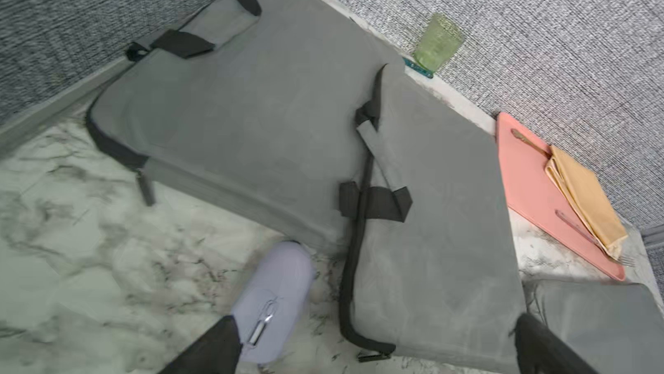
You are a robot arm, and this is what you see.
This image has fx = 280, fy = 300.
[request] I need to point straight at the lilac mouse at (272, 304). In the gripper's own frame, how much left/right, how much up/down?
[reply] To line the gripper up with the lilac mouse at (272, 304) in its own frame, it should move 8.3 cm to the left and 12.0 cm down.
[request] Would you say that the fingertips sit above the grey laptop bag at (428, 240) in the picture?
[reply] No.
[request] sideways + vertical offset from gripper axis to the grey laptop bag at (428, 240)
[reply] The sideways and vertical offset from the gripper's axis to the grey laptop bag at (428, 240) is 7.4 cm to the right and 13.8 cm down.
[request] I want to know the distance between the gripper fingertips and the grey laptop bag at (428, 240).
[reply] Measured at the fingertips, my distance to the grey laptop bag at (428, 240) is 25.7 cm.
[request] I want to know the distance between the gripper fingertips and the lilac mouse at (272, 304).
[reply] Measured at the fingertips, my distance to the lilac mouse at (272, 304) is 18.0 cm.
